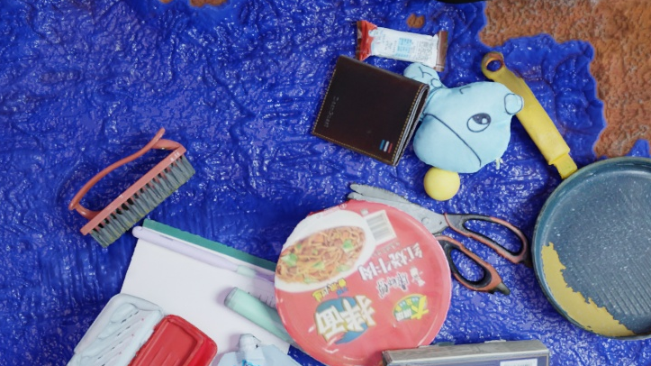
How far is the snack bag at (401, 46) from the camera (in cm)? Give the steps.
Edges: (357, 40), (447, 51)
Actual span across the line of sight ≈ 10.1 cm
Span in pixels = √((447 - 357)² + (51 - 40)²) = 91 px
Focal length ≈ 830 px
Depth = focal length · actual span / span in pixels = 830 · 10.1 / 91 = 92.1 cm
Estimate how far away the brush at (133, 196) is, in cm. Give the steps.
Edges: (81, 233), (184, 147)
Actual span across the line of sight ≈ 15.2 cm
Span in pixels = √((184 - 81)² + (233 - 147)²) = 134 px
Depth = focal length · actual span / span in pixels = 830 · 15.2 / 134 = 94.1 cm
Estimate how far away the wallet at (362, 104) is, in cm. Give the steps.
Edges: (324, 93), (415, 127)
Actual span across the line of sight ≈ 10.7 cm
Span in pixels = √((415 - 324)² + (127 - 93)²) = 97 px
Depth = focal length · actual span / span in pixels = 830 · 10.7 / 97 = 91.6 cm
